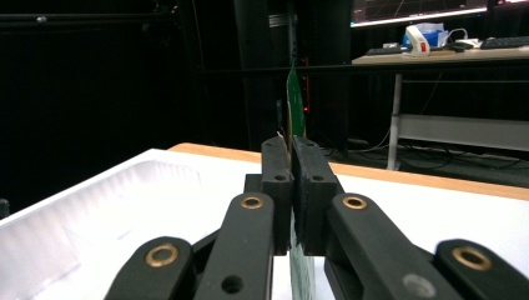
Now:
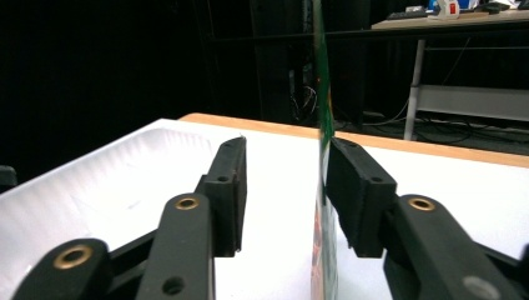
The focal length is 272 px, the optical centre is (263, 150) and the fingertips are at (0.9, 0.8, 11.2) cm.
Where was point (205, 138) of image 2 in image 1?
[194, 170]
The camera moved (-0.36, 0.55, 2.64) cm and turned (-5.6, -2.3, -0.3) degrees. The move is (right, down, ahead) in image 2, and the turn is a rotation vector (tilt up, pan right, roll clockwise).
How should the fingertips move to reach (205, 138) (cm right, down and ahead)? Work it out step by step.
Same point in image 1: (194, 170)
Lens distortion: small
Without the rotation = (194, 170) rotated by (5.6, 2.3, 0.3) degrees = (206, 143)
Parallax in y = 143 − 138 = 5 px, too small to triangulate
Estimated depth ≈ 34.9 cm
Right of the camera = (x − centre x) × depth / focal length = (205 − 263) × 34.9 / 272 = -7.4 cm
Down from the camera = (y − centre y) × depth / focal length = (138 − 150) × 34.9 / 272 = -1.5 cm
Offset = (right, down, depth) − fingertips = (-7.4, -1.5, 34.9) − (0.9, 0.8, 11.2) = (-8.3, -2.3, 23.7) cm
Between the fingers? no
